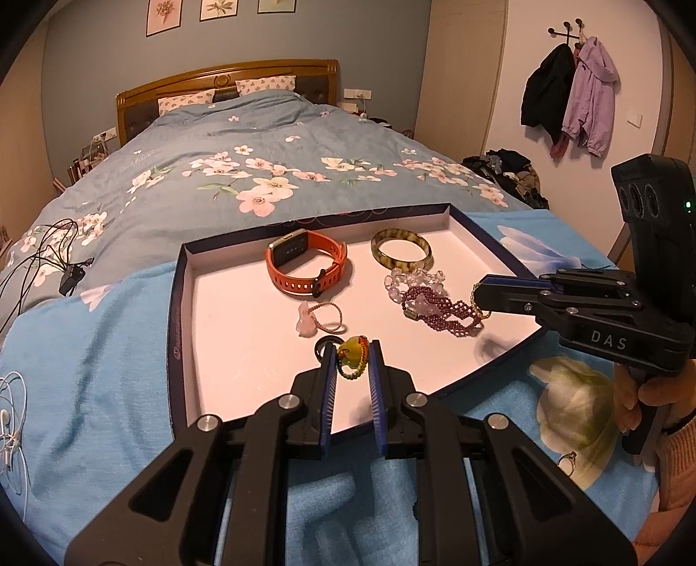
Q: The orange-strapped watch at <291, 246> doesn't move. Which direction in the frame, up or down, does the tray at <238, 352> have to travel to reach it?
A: up
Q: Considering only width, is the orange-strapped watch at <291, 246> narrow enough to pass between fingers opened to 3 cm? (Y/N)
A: N
